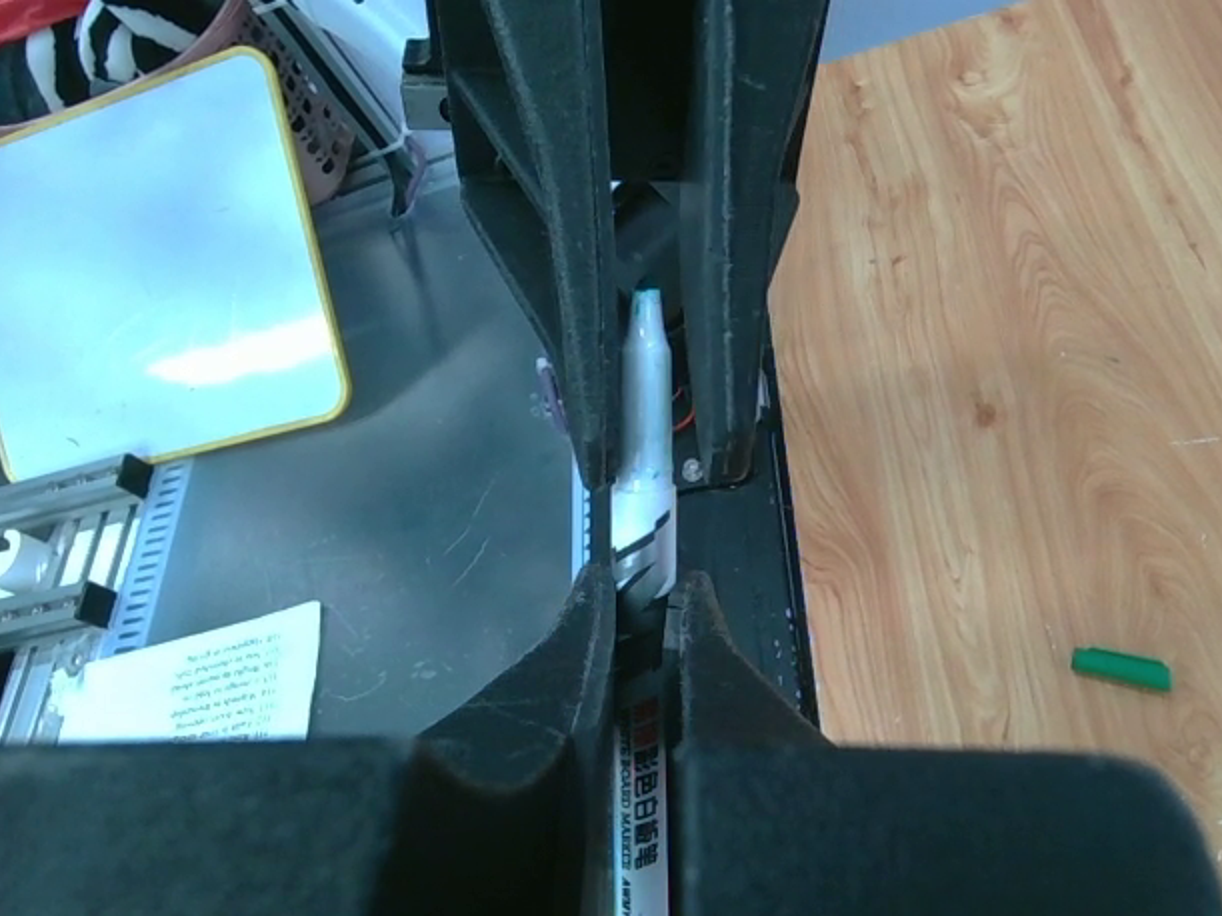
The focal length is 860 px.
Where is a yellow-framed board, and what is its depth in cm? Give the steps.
Location: (139, 263)
Endpoints: (90, 102), (193, 455)
Size in the image = √((193 − 90)² + (455 − 102)²) = 368 px
True size ≈ 28.1 cm
Distance from the camera = focal length × true size / size in the image = 860 × 28.1 / 368 = 65.7 cm
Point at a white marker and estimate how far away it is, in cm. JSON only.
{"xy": [645, 429], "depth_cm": 12.6}
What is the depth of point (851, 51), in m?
0.706
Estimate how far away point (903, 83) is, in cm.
63.1
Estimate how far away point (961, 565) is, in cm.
44.8
